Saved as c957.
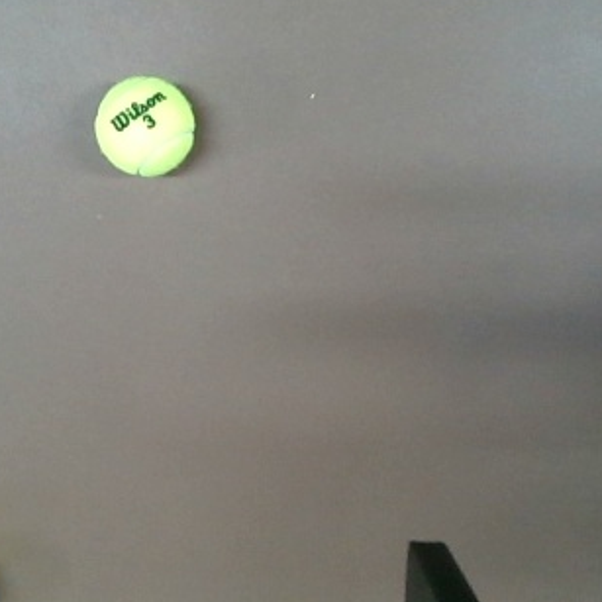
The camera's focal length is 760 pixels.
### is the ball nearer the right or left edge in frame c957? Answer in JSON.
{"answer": "left"}

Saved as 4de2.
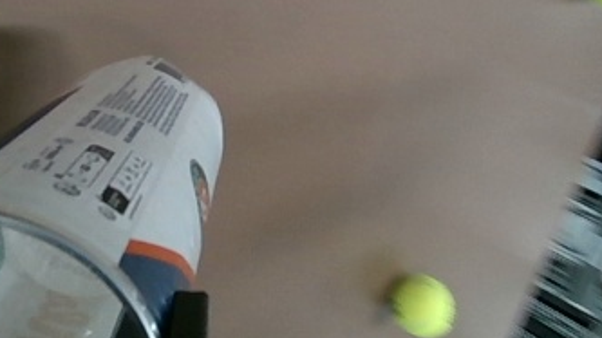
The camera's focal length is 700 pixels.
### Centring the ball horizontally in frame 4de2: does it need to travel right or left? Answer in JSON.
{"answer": "left"}

